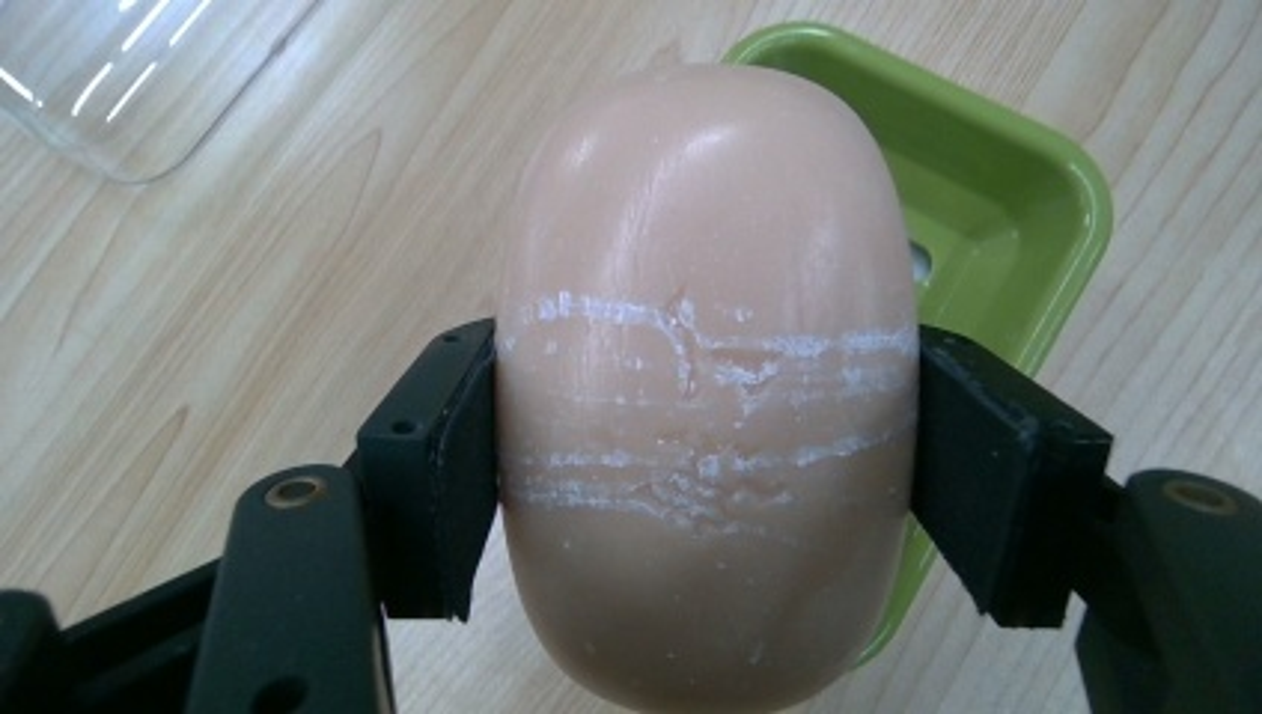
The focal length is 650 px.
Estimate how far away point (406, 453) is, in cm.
6.7
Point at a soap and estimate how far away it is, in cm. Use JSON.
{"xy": [706, 370], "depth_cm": 7.1}
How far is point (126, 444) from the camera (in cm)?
18.5
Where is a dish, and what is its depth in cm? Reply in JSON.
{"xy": [1016, 194], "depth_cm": 14.8}
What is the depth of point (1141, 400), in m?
0.156
